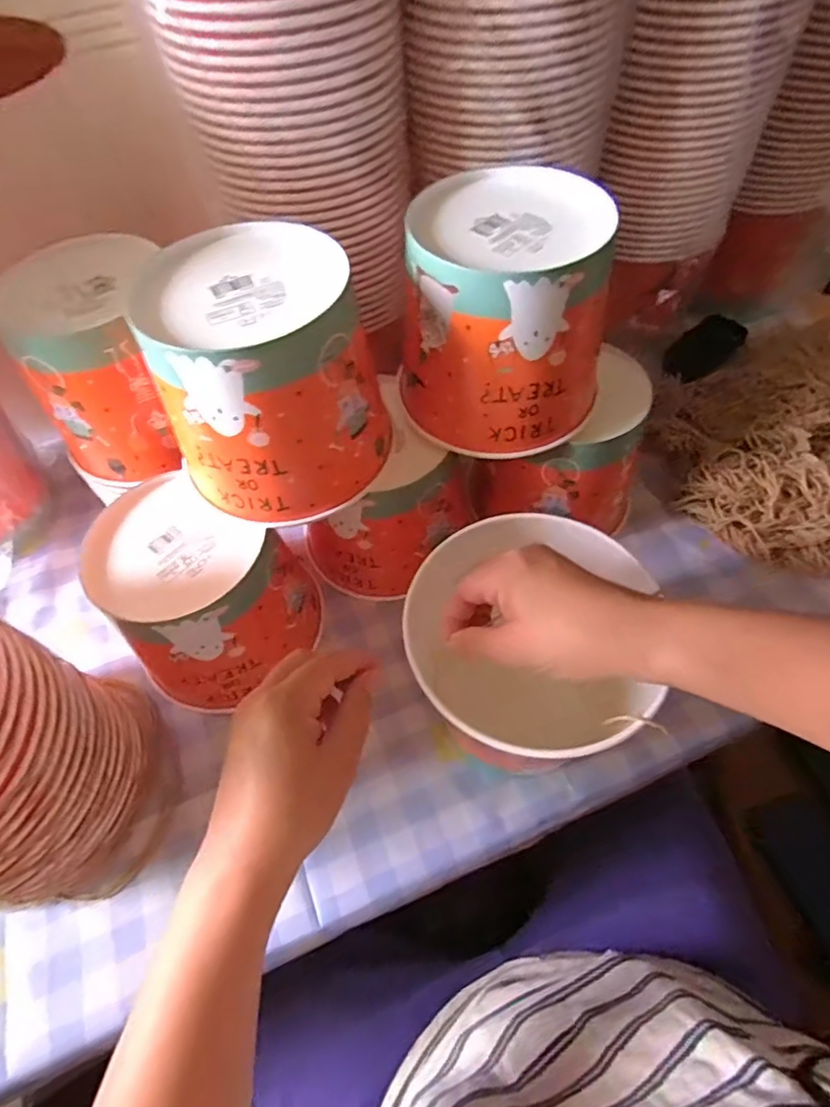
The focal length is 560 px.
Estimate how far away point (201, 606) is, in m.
0.387
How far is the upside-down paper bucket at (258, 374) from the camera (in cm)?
37.3
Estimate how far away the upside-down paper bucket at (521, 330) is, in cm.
39.7
